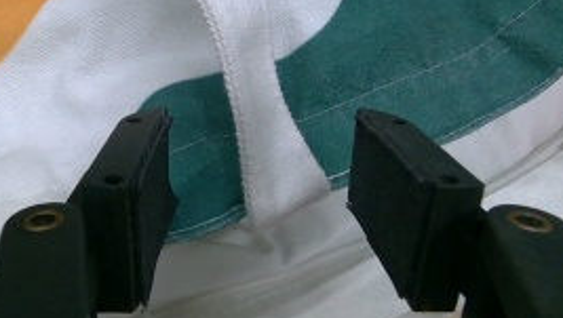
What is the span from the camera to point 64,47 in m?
0.133

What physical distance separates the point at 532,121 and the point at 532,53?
1.43 inches

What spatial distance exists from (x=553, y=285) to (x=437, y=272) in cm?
2.3

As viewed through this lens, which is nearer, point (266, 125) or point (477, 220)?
point (477, 220)

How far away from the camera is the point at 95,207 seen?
0.243 feet

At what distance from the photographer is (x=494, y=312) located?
7.5cm

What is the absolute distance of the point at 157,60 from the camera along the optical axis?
0.140 meters

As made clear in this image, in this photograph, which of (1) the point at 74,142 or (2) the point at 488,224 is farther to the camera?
(1) the point at 74,142

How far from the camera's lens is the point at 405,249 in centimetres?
8.8

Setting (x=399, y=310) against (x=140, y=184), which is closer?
(x=140, y=184)

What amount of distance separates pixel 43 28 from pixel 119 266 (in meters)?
0.092

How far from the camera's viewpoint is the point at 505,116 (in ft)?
0.622

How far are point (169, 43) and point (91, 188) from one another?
80mm

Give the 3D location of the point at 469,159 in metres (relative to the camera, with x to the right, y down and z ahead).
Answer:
(0.070, 0.000, 0.182)

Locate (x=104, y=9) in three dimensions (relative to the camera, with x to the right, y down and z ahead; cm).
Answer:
(-5.6, -4.7, 13.7)

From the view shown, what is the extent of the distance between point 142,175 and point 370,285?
3.86 inches

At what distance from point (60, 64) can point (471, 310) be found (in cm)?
12.4

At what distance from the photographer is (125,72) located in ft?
0.449

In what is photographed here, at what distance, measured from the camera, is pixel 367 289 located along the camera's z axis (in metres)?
0.153

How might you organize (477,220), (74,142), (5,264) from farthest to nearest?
1. (74,142)
2. (477,220)
3. (5,264)

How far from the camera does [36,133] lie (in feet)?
0.391

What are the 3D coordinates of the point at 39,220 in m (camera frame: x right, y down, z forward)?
(-0.039, 0.010, 0.071)

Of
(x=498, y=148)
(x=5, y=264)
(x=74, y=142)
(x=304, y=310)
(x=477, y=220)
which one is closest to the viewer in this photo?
(x=5, y=264)
